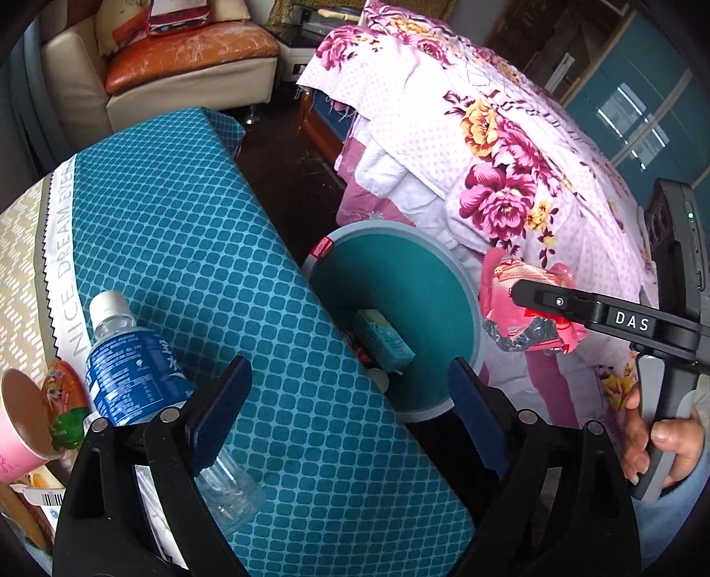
Q: What's the camera's distance to the bin @ (466, 286), in cm? Return JSON.
A: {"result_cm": 33}
Q: Give me the direct distance from the floral quilt @ (510, 156) to the teal patterned cloth @ (222, 222). In cm, please. Return JSON.
A: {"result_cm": 38}
Q: If you stretched a string from the bin @ (466, 286) straight to the green carton @ (386, 340), how long would it be, in cm? Return JSON.
A: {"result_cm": 17}
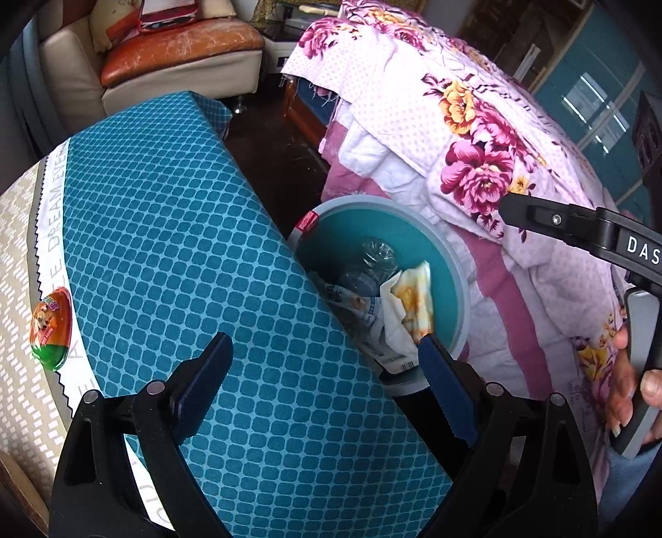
Q: What's the camera's distance to the blue-clothed table @ (165, 248), in cm? Return JSON.
A: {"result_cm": 17}
Q: Give me the direct distance from point (173, 349) to point (236, 268). In cm, please. Return JSON.
A: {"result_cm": 7}
Q: If you stretched a string from the blue-clothed table @ (165, 248) straight to point (533, 319), how long would it be, in cm? Return JSON.
A: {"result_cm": 48}
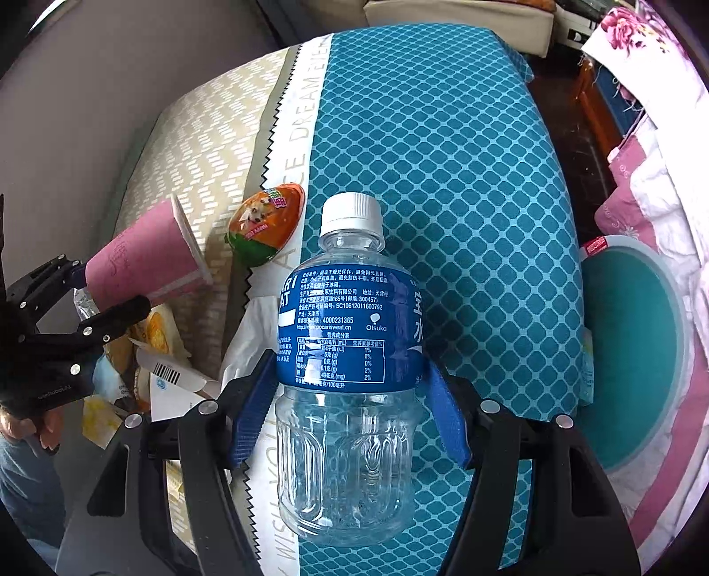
Q: What's the camera's distance to the orange jelly cup @ (266, 226), in cm? Return JSON.
A: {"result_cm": 17}
Q: Give me the direct distance from point (371, 82) to the white tissue @ (253, 337). In cm, please. Return JSON.
A: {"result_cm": 22}
Q: If you stretched a string from the orange jelly cup @ (266, 226) straight to the patterned cloth @ (443, 177), how long would it be, in cm? Return JSON.
A: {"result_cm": 12}
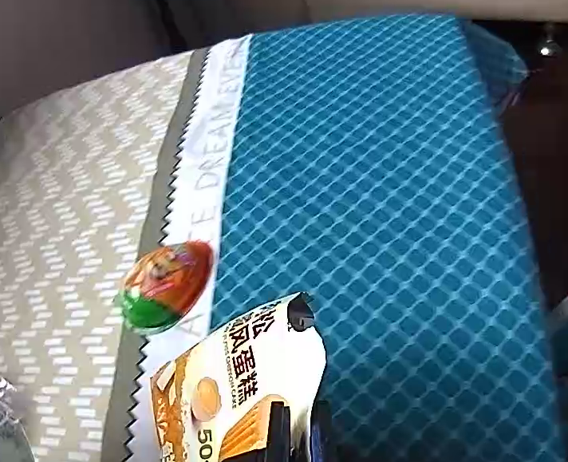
Q: What's the camera's distance to the desk @ (386, 195), in cm? Return JSON.
A: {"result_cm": 30}
Q: Give me the direct distance from the desk @ (386, 195) to point (226, 10). In cm, please. Return JSON.
A: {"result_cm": 91}
Q: If you stretched a string from point (322, 38) straight to the orange wrapper @ (218, 403), how long would it be, in cm? Return JSON.
A: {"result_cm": 36}
